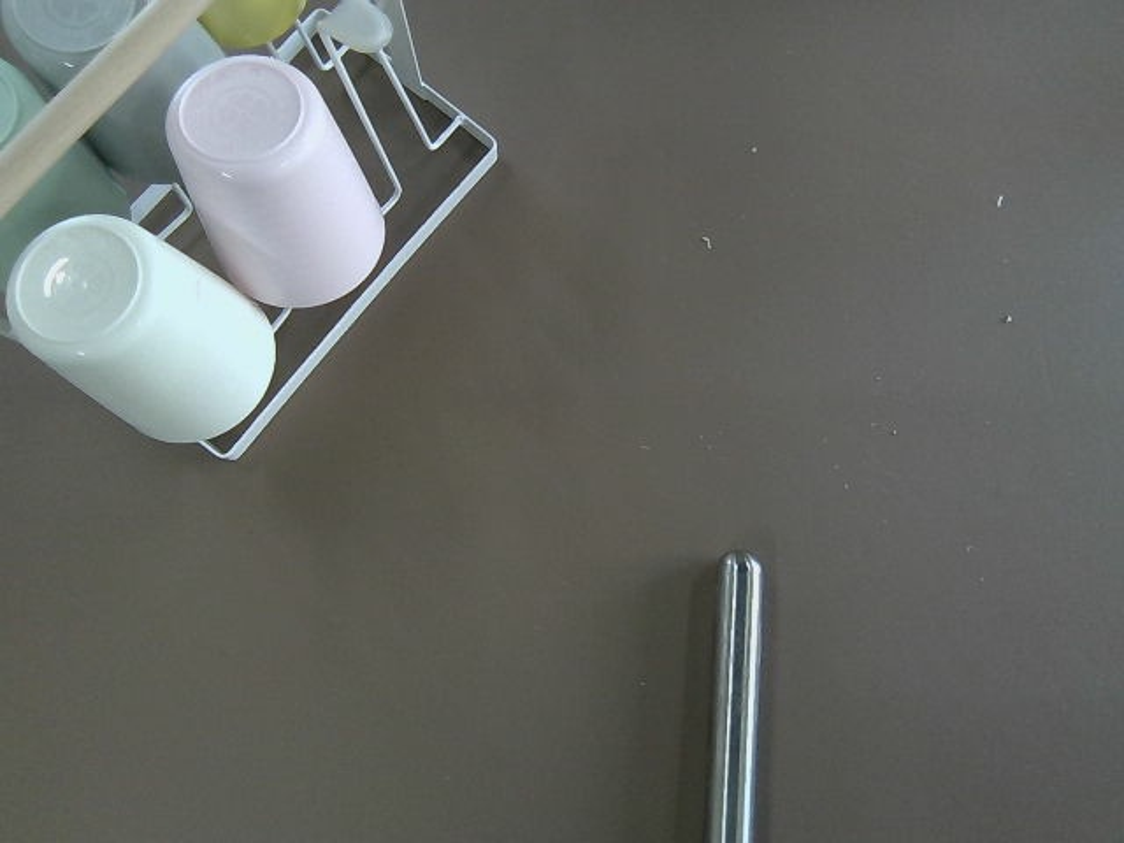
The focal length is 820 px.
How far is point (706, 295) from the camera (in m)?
0.46
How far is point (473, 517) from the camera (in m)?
0.44
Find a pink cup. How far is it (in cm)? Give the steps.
Pixel: (287, 206)
Endpoints: (214, 63), (332, 299)
Span in pixels = sqrt((332 - 214)^2 + (299 - 63)^2) = 264 px
True span: about 10.0 cm
Distance = focal length * true span / span in pixels = 820 * 10.0 / 264 = 31.1 cm
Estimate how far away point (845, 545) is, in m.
0.44
